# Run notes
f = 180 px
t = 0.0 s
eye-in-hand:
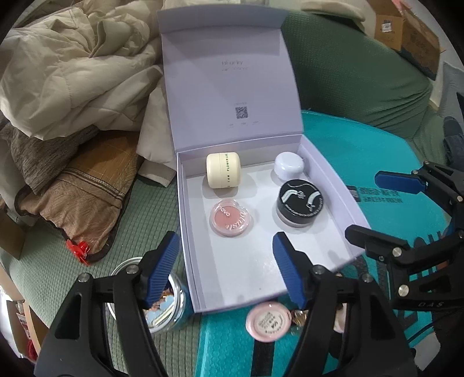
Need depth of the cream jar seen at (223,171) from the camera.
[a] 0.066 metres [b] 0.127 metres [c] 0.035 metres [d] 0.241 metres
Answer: [d]
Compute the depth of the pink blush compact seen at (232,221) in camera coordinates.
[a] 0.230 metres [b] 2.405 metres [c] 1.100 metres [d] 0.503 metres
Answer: [a]
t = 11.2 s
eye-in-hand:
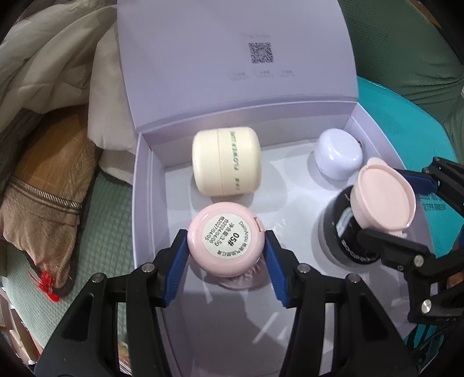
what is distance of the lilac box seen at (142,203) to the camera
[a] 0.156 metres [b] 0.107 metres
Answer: [b]
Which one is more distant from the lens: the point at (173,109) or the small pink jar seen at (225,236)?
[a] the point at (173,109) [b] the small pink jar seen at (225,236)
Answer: [a]
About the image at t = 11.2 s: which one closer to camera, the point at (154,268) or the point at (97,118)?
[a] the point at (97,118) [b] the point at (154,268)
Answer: [b]
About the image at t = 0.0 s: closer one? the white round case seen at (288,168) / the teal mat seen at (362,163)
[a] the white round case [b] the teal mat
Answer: [a]
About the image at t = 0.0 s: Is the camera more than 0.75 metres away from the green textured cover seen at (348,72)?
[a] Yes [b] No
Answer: [b]
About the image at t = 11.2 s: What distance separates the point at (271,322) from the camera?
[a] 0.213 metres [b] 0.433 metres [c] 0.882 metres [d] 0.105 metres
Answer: [d]
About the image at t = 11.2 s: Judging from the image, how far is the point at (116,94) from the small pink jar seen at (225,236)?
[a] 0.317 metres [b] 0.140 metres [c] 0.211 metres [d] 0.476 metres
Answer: [b]
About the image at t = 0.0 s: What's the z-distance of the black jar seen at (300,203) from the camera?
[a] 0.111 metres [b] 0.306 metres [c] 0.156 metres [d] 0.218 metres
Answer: [d]
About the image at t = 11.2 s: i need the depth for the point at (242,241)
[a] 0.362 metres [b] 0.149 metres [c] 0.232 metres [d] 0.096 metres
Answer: [d]
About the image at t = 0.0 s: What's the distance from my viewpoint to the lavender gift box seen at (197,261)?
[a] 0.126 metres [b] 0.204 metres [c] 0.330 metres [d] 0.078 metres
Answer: [b]
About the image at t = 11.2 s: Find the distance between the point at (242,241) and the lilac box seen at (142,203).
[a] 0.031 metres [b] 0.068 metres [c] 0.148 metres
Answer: [b]
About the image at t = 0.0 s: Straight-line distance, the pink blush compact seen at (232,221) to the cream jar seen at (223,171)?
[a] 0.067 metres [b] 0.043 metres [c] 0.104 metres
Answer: [a]
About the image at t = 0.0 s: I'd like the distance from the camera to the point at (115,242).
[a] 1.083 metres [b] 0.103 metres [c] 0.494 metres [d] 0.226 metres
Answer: [d]
